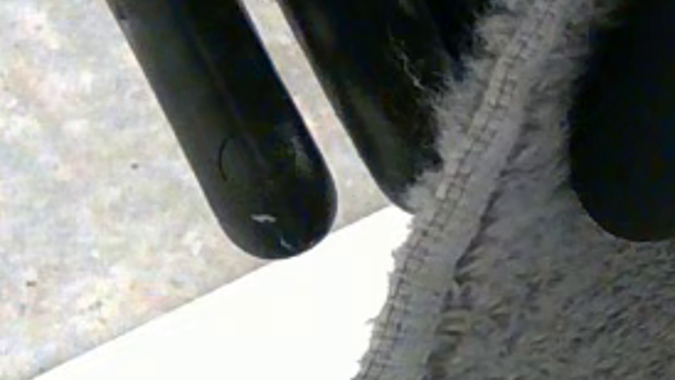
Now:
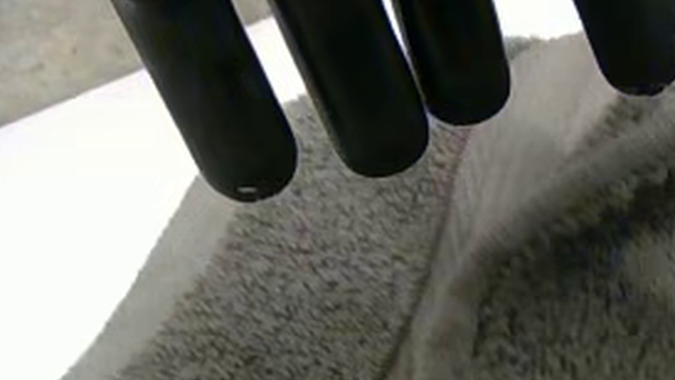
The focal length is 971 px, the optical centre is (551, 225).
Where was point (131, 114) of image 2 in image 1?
[188, 357]
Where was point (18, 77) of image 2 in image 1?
[77, 317]
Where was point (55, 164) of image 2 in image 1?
out of view
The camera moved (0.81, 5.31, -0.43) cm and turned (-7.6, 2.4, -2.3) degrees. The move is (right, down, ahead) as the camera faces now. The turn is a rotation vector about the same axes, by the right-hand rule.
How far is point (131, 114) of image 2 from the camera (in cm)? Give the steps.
Same point in image 1: (188, 357)
Lens distortion: small
Without the rotation = (188, 357) rotated by (7.6, -2.4, 2.3) degrees = (142, 213)
Shift in y = 213 − 114 = 99 px
Pixels from centre = 213 − 225 = -12 px
Depth = (focal length × move down − pixels from centre × move ahead) / shift = (971 × 5.31 − (-12) × (-0.43)) / 99 = (5156.01 − 5.16) / 99 = 5150.85 / 99 = 52.0 cm
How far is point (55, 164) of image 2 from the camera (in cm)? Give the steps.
Same point in image 1: out of view, so can't triangulate
Depth by eye ≈ 47.0 cm
